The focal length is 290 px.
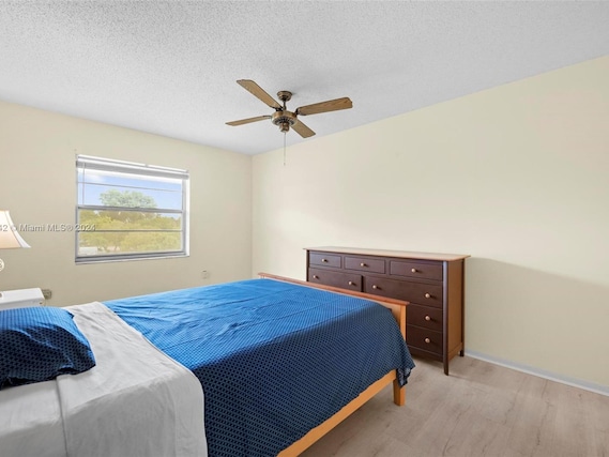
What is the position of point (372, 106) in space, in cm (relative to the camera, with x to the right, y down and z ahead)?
(70, -125, 296)

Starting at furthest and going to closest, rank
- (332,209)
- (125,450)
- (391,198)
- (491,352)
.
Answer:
(332,209)
(391,198)
(491,352)
(125,450)

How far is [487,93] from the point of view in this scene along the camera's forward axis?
2631 millimetres

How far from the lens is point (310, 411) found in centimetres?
135

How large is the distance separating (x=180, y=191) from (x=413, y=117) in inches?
129

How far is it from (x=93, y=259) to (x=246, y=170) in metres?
2.55

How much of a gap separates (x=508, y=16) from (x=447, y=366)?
2.48 meters

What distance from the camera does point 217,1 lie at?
1600 millimetres

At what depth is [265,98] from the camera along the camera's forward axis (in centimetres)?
203

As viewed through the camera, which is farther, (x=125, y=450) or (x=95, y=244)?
(x=95, y=244)

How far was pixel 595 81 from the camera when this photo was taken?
216 cm

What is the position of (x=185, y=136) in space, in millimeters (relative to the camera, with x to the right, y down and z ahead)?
(-1621, -1252, 3897)

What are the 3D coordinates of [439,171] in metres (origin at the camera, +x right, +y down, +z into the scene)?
(1.37, -0.57, 2.94)

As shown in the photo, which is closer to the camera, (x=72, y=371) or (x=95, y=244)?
(x=72, y=371)

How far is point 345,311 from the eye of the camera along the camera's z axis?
1761 millimetres

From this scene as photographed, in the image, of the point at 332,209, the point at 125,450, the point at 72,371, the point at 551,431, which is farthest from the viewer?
the point at 332,209

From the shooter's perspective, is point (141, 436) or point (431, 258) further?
point (431, 258)

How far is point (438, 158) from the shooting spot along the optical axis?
2943mm

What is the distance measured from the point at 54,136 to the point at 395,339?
3.92 metres

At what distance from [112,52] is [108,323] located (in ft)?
6.12

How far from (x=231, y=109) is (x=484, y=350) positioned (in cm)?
338

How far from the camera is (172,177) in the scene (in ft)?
13.6

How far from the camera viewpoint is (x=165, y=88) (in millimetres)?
2554
